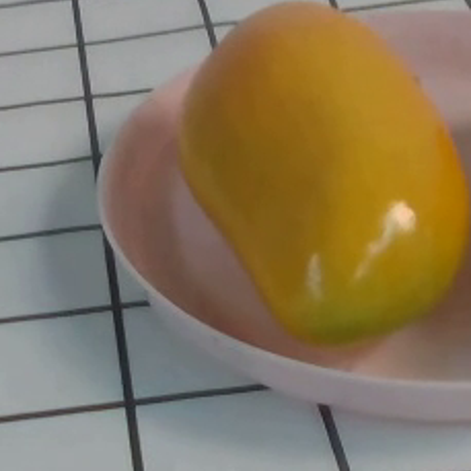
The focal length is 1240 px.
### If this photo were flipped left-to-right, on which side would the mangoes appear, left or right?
Left.

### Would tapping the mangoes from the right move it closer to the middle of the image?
Yes.

